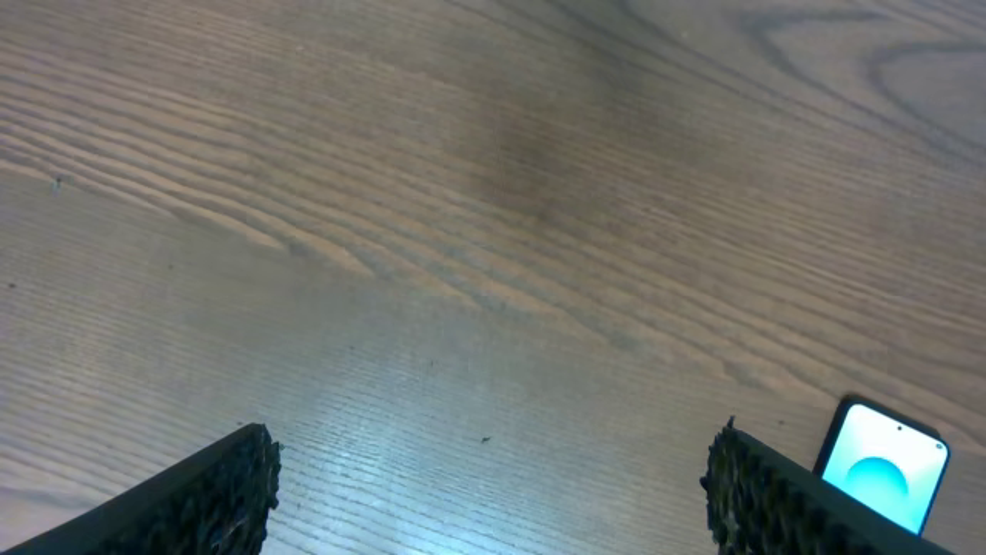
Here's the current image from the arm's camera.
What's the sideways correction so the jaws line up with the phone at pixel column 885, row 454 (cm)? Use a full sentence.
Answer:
The arm's lateral step to align the jaws with the phone at pixel column 885, row 454 is 25.4 cm to the right.
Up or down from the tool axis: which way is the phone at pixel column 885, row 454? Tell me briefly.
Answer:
Move down.
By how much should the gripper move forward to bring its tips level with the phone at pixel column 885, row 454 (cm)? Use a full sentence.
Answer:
The approach depth from the fingertips to the phone at pixel column 885, row 454 is about 17.0 cm.
